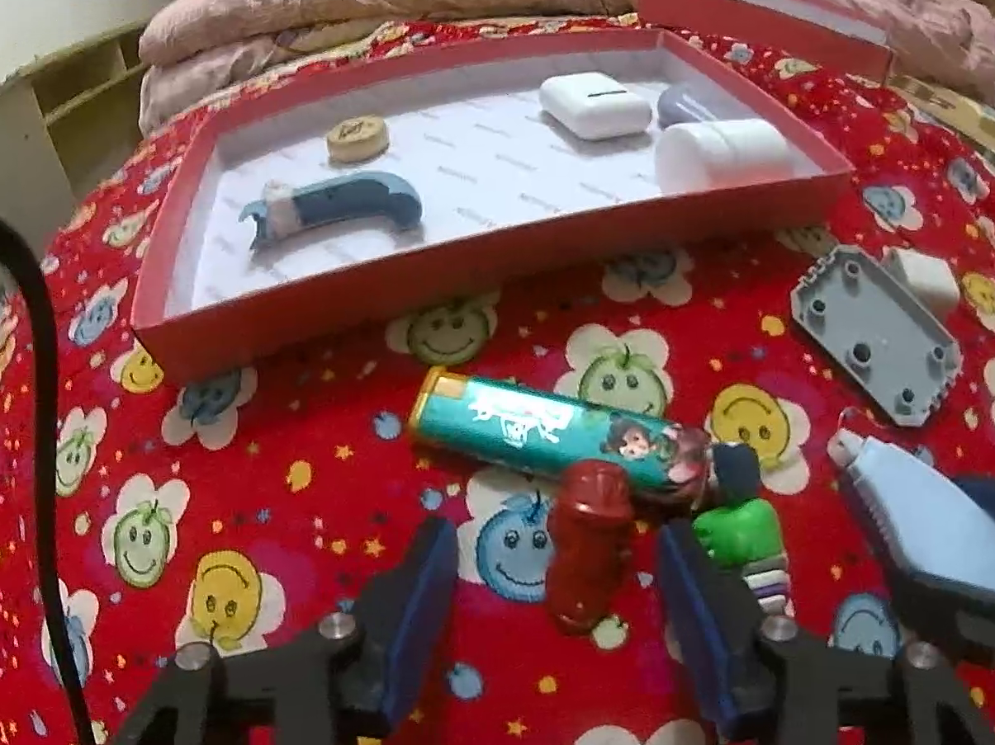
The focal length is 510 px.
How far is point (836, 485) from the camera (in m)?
0.132
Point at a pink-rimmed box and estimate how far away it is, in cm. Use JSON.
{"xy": [212, 307], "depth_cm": 12.0}
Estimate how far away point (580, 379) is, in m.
0.150
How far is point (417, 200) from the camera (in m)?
0.172
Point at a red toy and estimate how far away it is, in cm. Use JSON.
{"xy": [594, 511], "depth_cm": 11.1}
